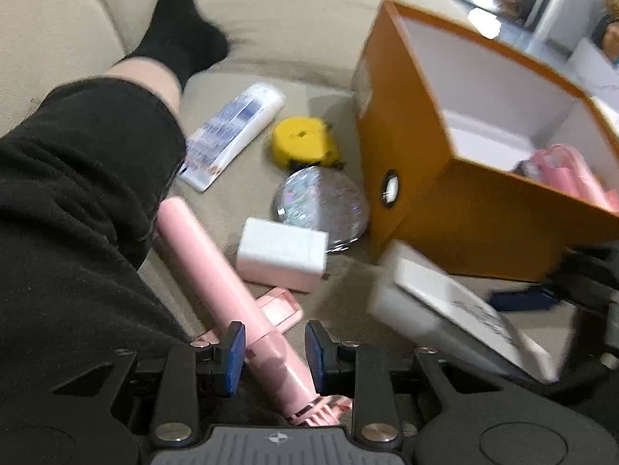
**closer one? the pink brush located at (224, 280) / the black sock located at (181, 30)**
pink brush

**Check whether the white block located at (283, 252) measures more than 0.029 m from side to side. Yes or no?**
Yes

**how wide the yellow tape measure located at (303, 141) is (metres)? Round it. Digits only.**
0.05

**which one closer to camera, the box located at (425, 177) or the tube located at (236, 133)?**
box

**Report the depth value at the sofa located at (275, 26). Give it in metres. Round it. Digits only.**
0.39

